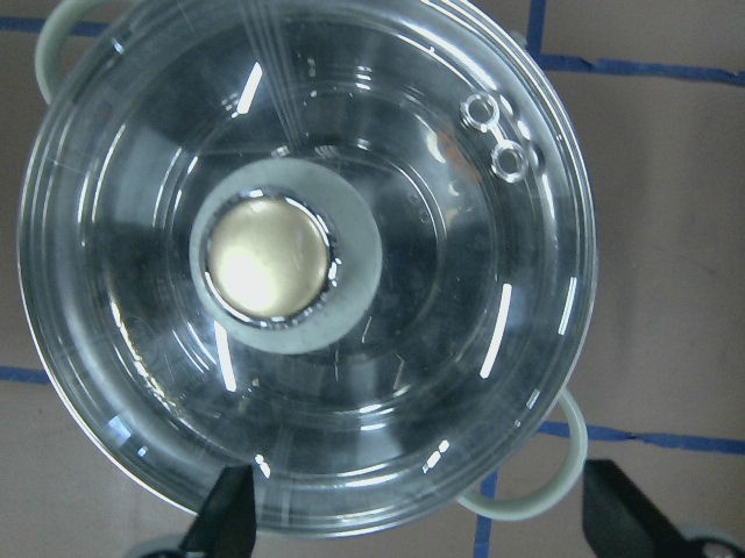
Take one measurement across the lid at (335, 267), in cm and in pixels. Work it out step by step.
Real span ≈ 23.7 cm
Opposite edges: (20, 267), (594, 267)
Span in the image = 594 - 20 = 574 px
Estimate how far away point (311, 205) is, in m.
0.170
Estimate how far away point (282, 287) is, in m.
0.165
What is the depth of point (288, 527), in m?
0.229
